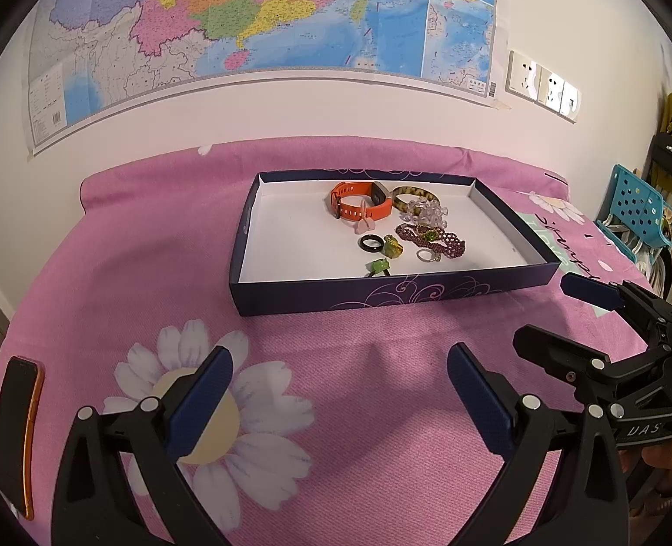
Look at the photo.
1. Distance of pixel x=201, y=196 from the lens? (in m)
0.304 meters
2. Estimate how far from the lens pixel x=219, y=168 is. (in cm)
34.1 centimeters
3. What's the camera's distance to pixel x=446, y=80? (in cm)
30.9 centimeters
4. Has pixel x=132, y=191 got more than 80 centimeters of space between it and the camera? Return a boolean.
false
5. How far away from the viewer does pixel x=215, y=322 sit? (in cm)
16.6 centimeters
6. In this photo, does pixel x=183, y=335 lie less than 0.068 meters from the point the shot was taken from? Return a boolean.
false
